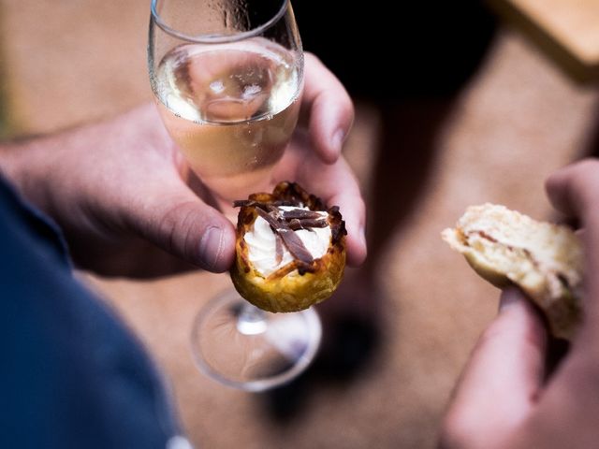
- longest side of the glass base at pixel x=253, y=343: 7 cm
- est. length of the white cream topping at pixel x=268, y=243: 3 cm
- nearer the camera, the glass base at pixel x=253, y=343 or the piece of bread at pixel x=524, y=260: the piece of bread
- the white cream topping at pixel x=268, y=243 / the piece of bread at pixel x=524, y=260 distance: 10 cm
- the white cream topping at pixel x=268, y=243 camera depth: 41 cm
